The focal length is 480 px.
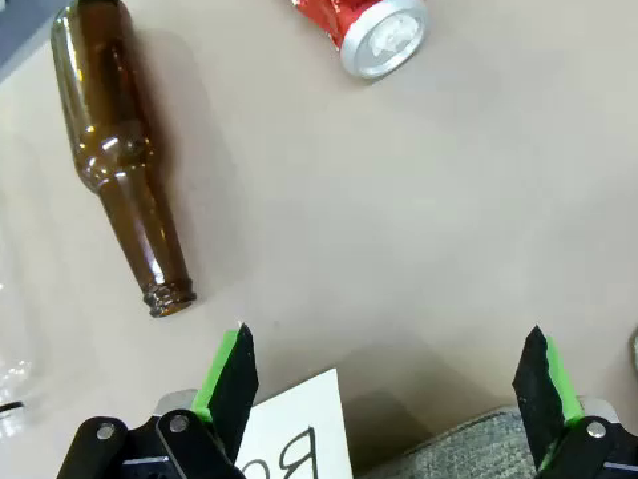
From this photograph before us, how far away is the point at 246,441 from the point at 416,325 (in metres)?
0.100

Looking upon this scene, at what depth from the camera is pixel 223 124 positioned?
267 millimetres

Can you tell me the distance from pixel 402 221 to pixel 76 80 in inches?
7.91

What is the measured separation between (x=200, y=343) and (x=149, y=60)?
0.589ft

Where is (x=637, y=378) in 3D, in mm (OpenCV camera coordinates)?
(164, 73, 203)

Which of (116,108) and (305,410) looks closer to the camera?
(305,410)

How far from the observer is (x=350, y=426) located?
0.767 feet

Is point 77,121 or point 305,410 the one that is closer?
point 305,410

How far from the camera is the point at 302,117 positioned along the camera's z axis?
0.257m

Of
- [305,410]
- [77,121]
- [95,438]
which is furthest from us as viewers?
[77,121]

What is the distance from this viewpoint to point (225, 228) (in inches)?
10.27

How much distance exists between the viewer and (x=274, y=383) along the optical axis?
0.806ft

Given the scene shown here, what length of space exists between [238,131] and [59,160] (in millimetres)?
135

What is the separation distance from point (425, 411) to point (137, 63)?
0.891 ft

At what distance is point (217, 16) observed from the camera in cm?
27.6

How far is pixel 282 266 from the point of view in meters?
0.252

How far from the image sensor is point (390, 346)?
23.5 centimetres

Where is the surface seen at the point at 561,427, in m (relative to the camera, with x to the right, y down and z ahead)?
(0.056, 0.044, 0.095)

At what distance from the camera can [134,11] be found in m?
0.291

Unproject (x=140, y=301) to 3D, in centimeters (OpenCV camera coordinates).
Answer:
(-10.6, 3.6, 26.9)

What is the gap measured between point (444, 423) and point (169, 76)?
0.255 metres

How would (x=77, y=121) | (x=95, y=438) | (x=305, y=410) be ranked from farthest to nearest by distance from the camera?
(x=77, y=121)
(x=305, y=410)
(x=95, y=438)
